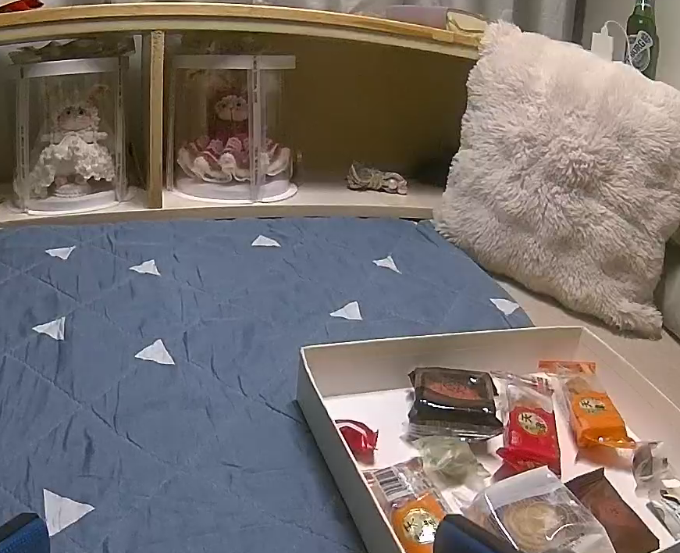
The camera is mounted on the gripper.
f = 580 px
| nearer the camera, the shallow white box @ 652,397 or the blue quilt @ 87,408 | The blue quilt |
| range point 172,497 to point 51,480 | 0.087 m |
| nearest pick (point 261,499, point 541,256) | Point 261,499 |
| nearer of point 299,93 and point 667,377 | Point 667,377 |
